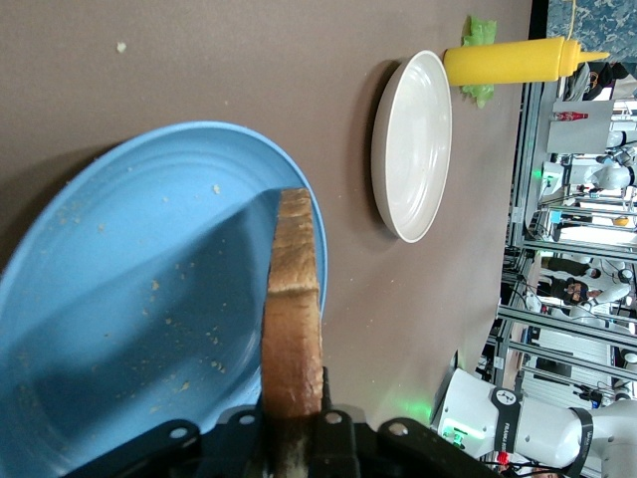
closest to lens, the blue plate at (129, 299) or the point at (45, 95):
the point at (45, 95)
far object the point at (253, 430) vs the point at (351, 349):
the point at (351, 349)
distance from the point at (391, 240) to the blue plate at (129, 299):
13 inches
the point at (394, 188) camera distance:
17 inches
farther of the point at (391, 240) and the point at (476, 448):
the point at (476, 448)
